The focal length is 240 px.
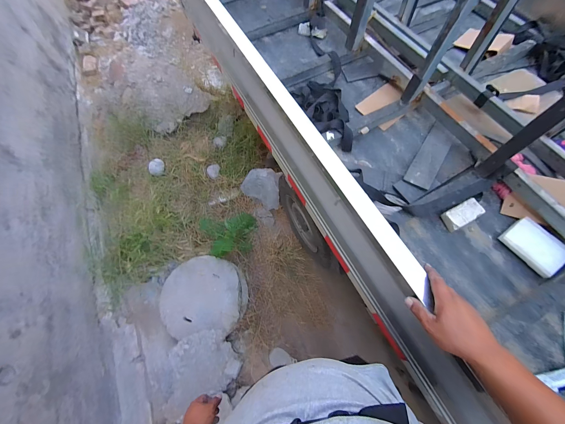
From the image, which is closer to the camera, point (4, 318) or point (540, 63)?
point (4, 318)

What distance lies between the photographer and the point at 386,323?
71.7 cm

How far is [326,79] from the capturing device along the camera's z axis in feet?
4.027

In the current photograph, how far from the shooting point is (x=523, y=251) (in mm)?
810

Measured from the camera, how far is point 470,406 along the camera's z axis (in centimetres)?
52.8

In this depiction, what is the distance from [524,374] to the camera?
0.354 m

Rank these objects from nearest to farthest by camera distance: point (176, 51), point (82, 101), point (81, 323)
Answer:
1. point (81, 323)
2. point (82, 101)
3. point (176, 51)

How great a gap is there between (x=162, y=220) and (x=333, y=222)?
1052 mm

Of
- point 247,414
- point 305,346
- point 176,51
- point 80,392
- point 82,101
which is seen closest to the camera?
point 247,414

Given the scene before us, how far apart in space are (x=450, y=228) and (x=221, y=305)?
1.108m

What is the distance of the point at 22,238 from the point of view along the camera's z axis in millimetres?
985

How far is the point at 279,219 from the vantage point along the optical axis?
1652 mm

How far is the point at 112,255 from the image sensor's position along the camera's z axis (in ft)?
4.293

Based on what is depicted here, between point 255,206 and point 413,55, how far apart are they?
1.214 metres

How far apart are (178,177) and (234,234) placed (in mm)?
632

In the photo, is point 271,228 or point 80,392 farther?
point 271,228

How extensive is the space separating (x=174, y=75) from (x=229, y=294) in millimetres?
1610

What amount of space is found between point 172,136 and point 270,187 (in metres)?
0.894

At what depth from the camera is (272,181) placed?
1489 mm

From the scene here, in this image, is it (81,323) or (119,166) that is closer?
(81,323)

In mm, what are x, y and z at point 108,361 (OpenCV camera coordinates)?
(-803, 687, 1102)

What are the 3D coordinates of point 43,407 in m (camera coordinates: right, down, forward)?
(-0.788, 0.643, 0.789)

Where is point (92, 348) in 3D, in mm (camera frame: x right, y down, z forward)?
(-840, 602, 1060)
